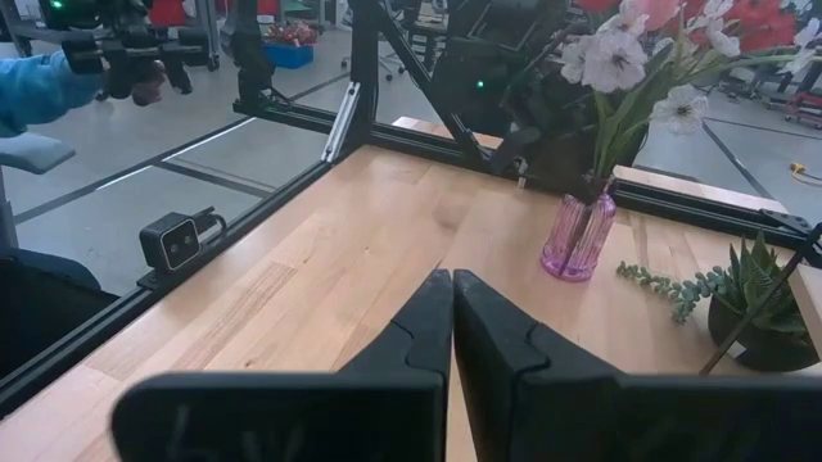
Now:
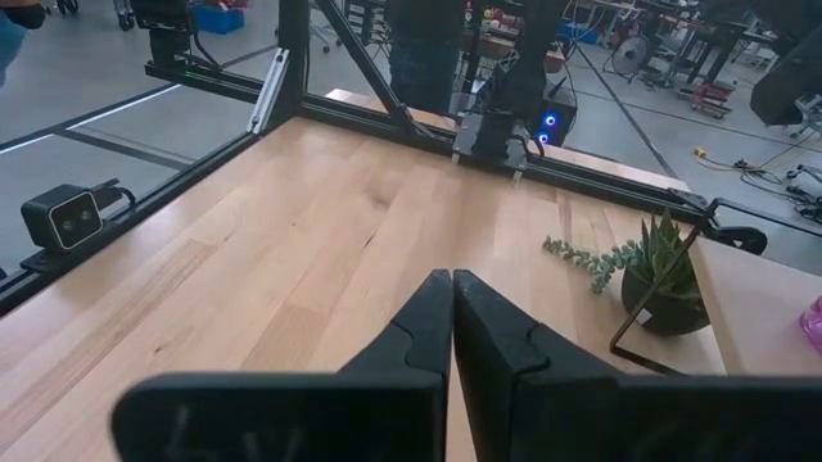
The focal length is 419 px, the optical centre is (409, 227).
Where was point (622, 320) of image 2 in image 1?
[710, 352]
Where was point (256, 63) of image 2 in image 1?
[323, 94]
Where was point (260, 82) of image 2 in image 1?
[330, 113]
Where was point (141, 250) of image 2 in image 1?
[232, 271]
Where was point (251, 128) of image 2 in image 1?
[325, 157]
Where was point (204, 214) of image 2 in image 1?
[286, 239]
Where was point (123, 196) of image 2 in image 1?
[217, 222]
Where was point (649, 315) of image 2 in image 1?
[743, 348]
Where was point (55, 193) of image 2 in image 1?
[166, 220]
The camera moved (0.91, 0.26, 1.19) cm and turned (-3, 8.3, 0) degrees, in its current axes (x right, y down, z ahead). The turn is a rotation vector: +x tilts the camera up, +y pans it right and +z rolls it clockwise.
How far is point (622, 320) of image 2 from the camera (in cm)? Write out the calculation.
Match in image 1: (710, 352)
Lens distortion: small
Corrected for the turn = (710, 352) rotated by (3, -8.3, 0) degrees = (623, 319)
Disparity in x = 623 − 622 = 1 px, too small to triangulate
Depth by eye ≈ 45.3 cm
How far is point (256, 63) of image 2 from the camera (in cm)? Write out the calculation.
Match in image 1: (323, 94)
Lens distortion: small
Corrected for the turn = (323, 94) rotated by (3, -8.3, 0) degrees = (255, 63)
Disparity in x = 255 − 256 = -1 px, too small to triangulate
Depth by eye ≈ 334.4 cm
